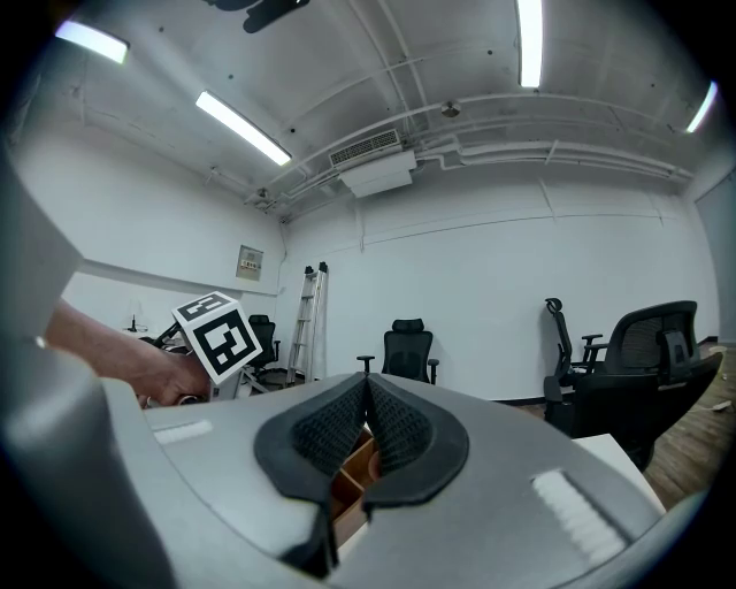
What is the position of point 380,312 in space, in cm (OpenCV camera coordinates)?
(65.1, 76.3, 657.9)

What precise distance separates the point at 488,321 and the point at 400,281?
10.802 ft

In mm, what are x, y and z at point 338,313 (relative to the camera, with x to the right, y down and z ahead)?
(-1056, 919, 7484)

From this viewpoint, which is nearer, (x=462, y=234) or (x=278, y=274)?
(x=462, y=234)

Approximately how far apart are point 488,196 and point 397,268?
449.1cm

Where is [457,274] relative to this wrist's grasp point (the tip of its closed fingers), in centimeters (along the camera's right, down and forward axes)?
(319.3, -66.2, 535.6)

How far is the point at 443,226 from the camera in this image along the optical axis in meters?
5.892

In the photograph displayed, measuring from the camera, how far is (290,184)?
7417 mm

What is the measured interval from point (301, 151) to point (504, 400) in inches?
469.00

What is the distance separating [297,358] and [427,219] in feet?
27.191

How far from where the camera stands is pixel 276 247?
9.458 metres

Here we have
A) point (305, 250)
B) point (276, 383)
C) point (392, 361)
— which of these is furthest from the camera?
point (305, 250)

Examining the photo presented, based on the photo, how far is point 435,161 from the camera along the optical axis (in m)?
5.864

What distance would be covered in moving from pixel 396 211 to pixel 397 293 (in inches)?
139.05

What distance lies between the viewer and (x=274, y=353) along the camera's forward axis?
279.76 inches

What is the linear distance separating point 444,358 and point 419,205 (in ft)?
19.184

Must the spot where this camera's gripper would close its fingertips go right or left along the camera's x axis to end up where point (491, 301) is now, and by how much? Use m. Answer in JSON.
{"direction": "right", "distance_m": 4.107}

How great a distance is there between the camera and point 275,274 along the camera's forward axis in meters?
9.373

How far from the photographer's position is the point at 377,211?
731.1 centimetres

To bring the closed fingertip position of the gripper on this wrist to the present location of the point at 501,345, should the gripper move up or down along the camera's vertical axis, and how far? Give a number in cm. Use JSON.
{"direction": "down", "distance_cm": 160.4}

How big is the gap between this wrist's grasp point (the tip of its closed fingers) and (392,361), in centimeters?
490.8

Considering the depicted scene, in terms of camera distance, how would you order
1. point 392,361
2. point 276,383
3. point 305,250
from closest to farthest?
point 392,361
point 276,383
point 305,250

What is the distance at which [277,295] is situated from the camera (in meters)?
9.427

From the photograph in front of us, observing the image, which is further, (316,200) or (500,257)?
(316,200)

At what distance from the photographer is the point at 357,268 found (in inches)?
289.82

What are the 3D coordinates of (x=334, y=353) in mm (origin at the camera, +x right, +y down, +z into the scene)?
(-1260, 2683, 7318)
